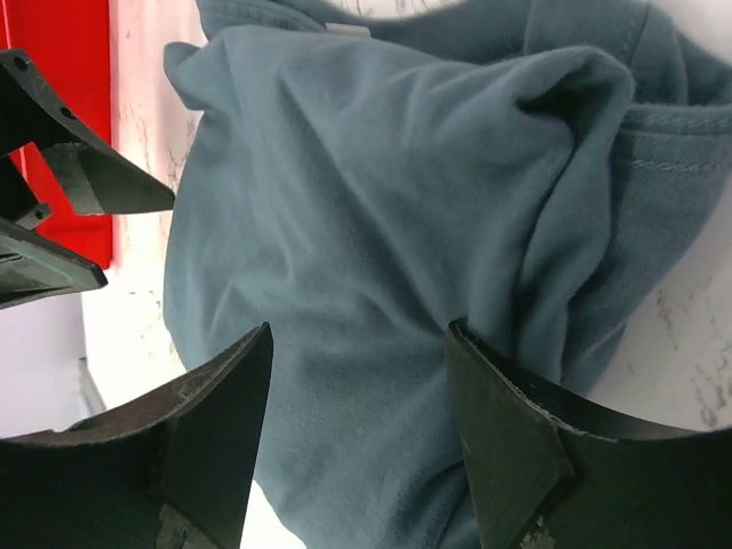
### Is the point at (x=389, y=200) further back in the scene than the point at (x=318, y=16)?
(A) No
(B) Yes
(A) No

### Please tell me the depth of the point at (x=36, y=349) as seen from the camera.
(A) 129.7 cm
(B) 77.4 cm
(B) 77.4 cm

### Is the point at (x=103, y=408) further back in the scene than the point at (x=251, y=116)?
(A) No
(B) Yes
(B) Yes

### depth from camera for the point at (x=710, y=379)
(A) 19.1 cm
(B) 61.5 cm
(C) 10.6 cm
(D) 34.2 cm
(C) 10.6 cm

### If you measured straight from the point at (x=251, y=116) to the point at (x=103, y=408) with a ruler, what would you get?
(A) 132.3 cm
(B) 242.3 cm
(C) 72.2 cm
(C) 72.2 cm

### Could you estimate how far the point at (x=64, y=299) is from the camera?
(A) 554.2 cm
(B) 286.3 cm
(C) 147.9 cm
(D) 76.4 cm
(D) 76.4 cm

